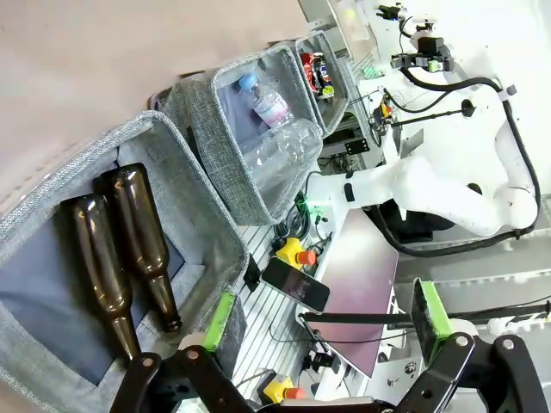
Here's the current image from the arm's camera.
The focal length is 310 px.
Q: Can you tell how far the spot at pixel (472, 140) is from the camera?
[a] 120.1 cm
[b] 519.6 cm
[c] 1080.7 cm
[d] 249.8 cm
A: d
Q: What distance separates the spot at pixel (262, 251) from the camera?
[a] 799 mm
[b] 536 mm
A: a
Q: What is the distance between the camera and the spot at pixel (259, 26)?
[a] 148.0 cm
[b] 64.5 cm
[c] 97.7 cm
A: b
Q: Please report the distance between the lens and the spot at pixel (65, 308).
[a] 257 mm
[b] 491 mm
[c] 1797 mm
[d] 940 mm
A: a
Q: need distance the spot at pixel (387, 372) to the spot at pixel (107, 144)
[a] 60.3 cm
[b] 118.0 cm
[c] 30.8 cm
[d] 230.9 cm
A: b
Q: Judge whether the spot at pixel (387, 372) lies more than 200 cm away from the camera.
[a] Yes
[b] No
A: b
